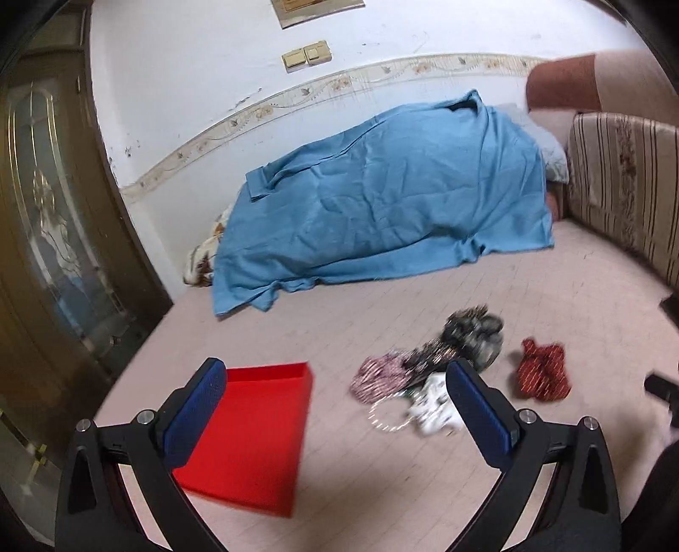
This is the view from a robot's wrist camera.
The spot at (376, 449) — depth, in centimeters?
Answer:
26.2 cm
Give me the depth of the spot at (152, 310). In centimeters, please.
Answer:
105.0 cm
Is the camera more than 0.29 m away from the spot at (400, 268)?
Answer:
yes
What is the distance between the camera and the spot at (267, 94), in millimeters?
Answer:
755 mm
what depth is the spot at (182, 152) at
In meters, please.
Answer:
0.876 m
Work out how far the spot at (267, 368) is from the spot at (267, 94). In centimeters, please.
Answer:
92.5 cm
